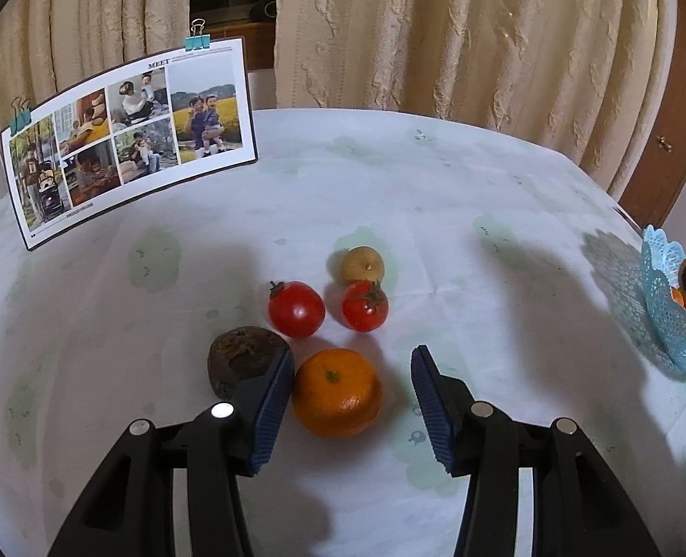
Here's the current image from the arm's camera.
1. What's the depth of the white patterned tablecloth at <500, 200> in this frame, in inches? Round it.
roughly 11 in
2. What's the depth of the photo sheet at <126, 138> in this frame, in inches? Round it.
roughly 8 in
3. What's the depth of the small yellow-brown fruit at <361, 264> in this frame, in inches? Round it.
roughly 7 in
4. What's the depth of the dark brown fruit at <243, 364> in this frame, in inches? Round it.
roughly 5 in
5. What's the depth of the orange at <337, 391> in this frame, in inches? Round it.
roughly 4 in
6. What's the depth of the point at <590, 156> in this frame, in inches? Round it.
roughly 25 in
